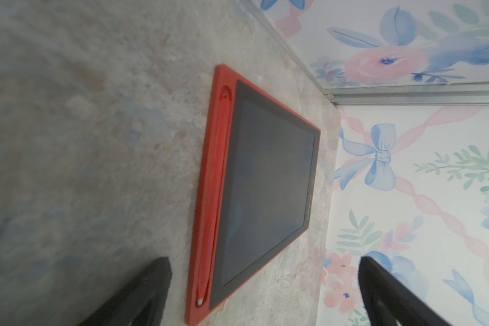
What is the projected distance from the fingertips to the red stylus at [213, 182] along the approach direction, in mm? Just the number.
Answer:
34
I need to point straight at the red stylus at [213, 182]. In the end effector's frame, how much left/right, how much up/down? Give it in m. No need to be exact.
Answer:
left by 0.03; up by 0.02
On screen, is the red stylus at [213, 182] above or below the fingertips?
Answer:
above
